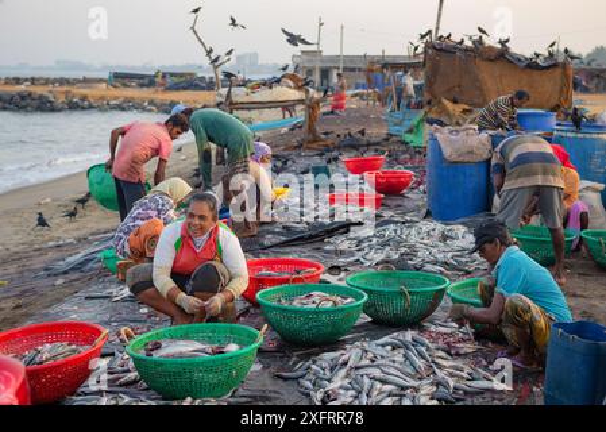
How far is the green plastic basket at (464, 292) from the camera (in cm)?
564.1
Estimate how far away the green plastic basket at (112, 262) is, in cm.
717.2
